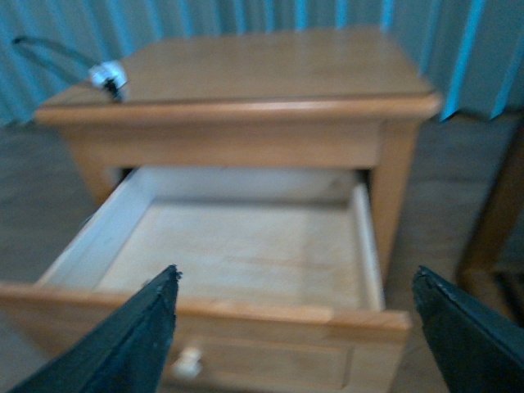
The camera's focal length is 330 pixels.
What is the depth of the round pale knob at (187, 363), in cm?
30.6
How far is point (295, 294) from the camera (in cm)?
38.7
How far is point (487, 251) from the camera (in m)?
0.669
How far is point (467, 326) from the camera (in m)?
0.074
